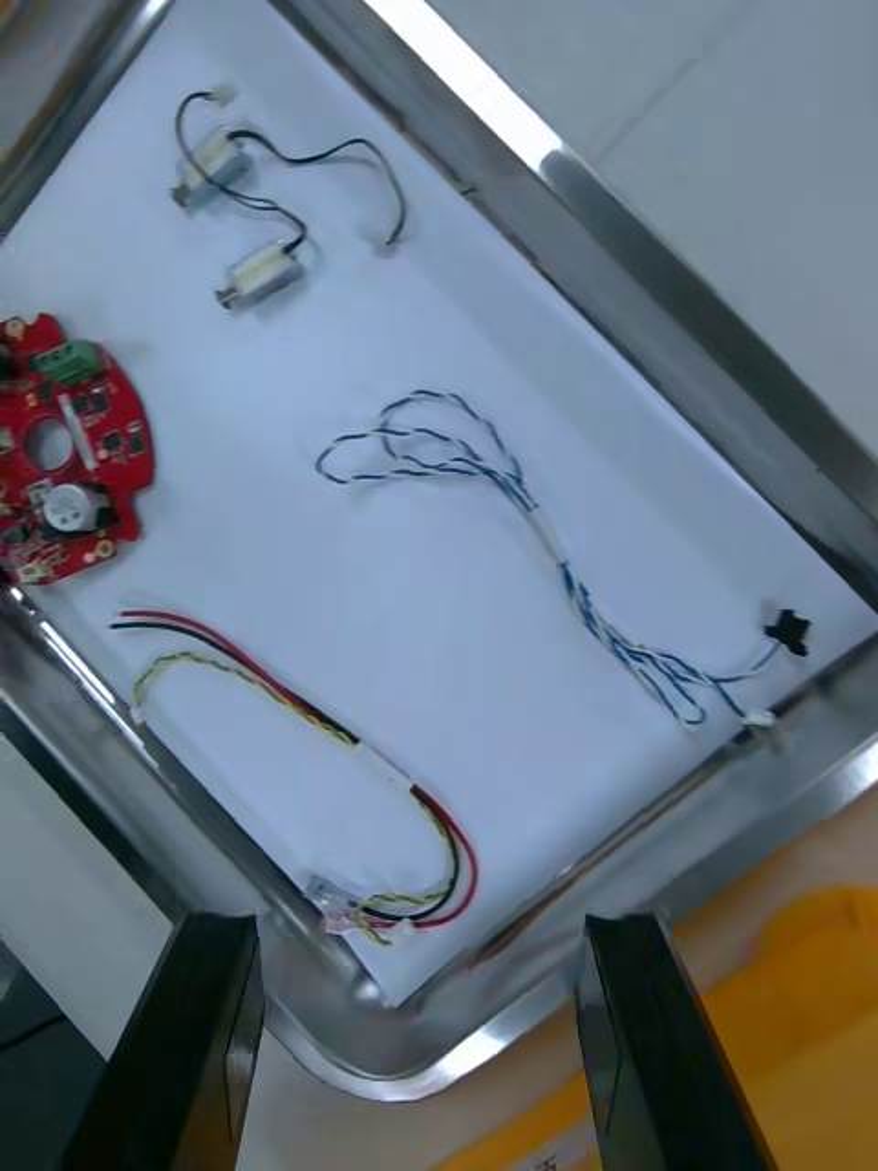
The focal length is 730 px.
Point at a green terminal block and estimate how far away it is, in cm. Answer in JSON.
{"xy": [68, 363], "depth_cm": 24.6}
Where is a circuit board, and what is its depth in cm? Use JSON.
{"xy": [72, 502], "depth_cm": 24.0}
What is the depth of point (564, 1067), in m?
0.259
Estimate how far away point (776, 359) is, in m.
0.185
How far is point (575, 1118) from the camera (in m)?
0.240
